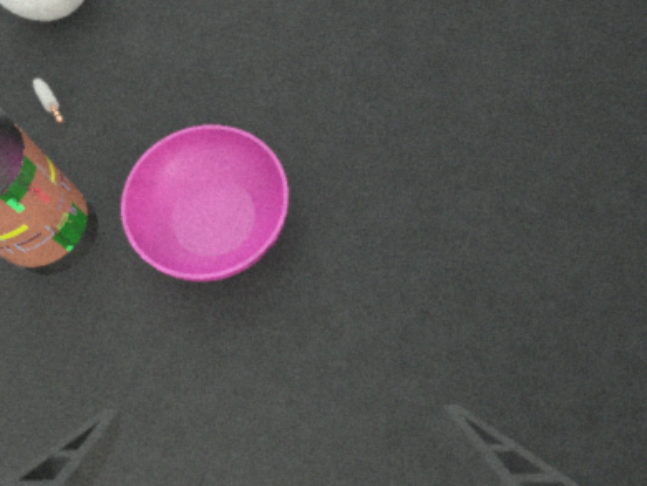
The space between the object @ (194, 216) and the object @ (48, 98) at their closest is 7.5 centimeters.
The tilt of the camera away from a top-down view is 20°.
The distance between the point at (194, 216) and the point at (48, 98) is 12.2 centimeters.
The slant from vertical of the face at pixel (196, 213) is 90°.
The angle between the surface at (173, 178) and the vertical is 52°.
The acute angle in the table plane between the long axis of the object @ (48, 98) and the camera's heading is 35°.
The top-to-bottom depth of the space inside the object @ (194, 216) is 2.4 centimeters.
